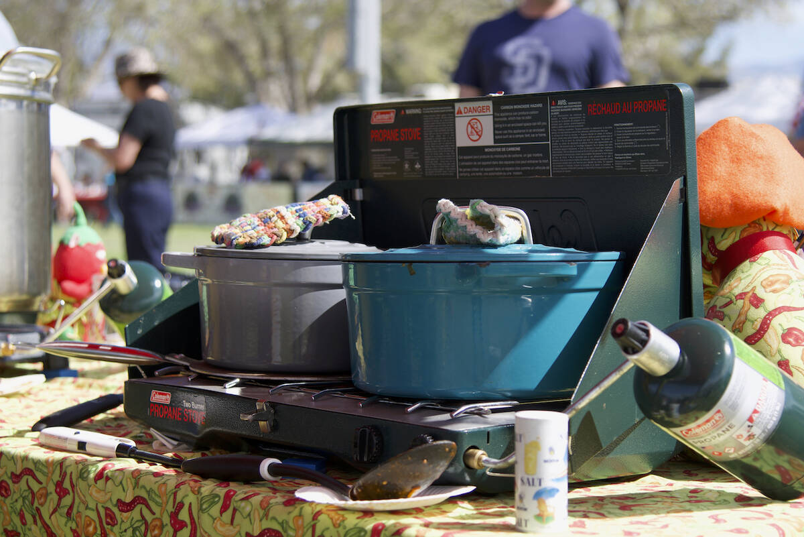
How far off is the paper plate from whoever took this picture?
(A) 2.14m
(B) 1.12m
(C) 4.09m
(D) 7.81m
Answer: (B)
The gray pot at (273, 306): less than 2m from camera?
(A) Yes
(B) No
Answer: (A)
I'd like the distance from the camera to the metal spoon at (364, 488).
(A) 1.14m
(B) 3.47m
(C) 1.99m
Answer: (A)
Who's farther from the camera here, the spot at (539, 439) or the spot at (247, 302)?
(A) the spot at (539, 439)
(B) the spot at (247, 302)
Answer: (B)
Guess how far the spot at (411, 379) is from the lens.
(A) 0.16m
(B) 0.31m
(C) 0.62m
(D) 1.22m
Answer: (D)
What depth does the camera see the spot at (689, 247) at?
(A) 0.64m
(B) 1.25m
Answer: (B)
